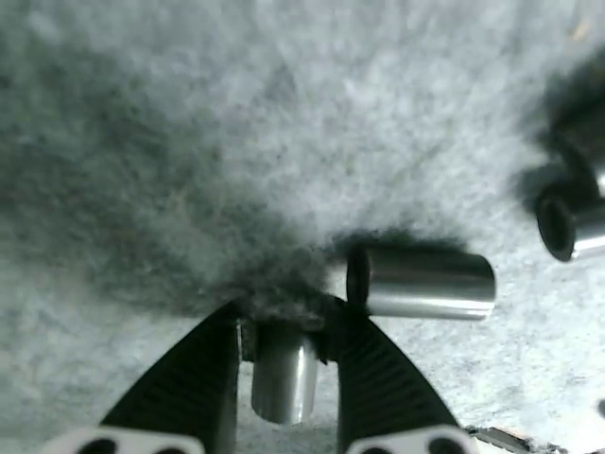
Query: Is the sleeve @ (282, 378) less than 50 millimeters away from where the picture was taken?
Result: no
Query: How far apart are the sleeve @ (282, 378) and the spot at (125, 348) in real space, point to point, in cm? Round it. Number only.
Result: 5
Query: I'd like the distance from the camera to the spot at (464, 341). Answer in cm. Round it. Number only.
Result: 15
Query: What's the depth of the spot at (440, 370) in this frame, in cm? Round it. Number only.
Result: 16
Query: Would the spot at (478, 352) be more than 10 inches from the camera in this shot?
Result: no
